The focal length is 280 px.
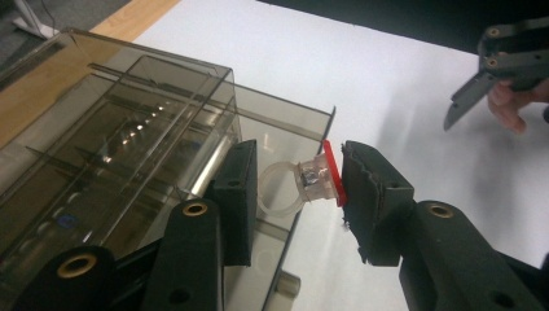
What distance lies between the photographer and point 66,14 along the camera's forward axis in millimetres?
1343

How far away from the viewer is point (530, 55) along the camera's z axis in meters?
0.18

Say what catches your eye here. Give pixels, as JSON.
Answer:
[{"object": "smoky clear plastic organizer box", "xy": [117, 141]}]

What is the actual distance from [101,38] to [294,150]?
0.18 meters

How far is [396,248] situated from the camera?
7.8cm

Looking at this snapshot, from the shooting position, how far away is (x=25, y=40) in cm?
127.0

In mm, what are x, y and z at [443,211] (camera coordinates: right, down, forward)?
(43, 14, 71)

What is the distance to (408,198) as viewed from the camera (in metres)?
0.07

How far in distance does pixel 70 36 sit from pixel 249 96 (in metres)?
0.14

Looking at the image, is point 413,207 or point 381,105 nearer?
point 413,207

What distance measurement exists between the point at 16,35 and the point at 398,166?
175.1 cm

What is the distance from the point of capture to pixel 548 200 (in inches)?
9.72

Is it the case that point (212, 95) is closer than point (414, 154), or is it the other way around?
point (212, 95)

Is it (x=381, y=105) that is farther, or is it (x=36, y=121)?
(x=381, y=105)

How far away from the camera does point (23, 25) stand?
4.237ft

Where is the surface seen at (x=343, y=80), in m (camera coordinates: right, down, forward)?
(0.082, -0.086, 0.325)

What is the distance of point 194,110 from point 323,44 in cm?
25.7

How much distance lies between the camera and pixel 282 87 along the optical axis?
0.32m
